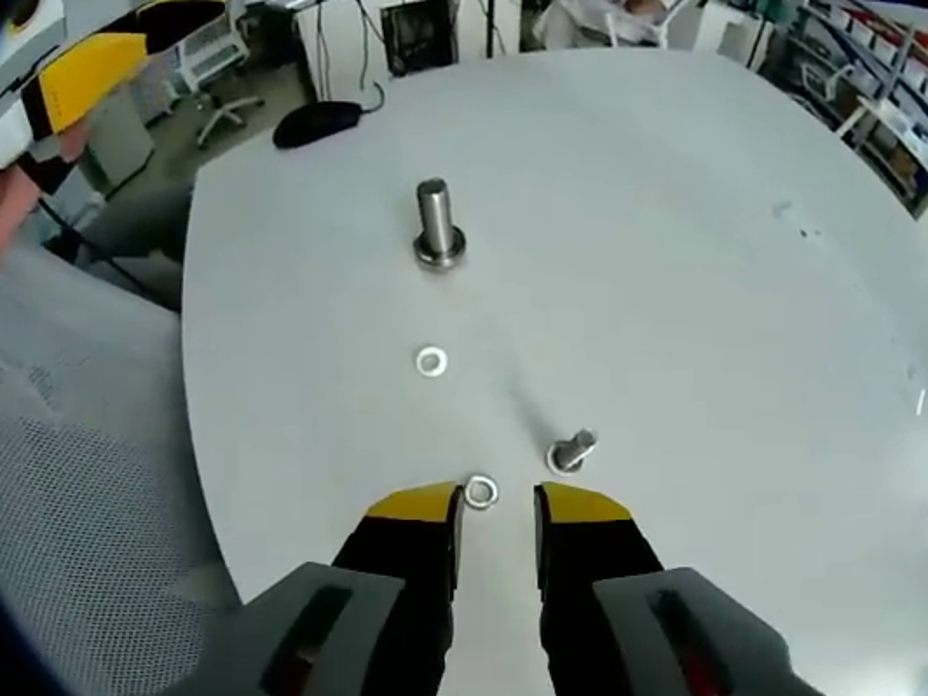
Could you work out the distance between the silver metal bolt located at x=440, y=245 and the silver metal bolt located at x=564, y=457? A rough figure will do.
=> 15 cm
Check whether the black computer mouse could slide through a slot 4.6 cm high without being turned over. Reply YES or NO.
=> YES
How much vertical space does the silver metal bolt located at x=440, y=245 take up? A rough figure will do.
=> 7 cm
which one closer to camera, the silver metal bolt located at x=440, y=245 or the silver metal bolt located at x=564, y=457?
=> the silver metal bolt located at x=564, y=457
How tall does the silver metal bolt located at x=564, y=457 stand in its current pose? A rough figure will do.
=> 6 cm
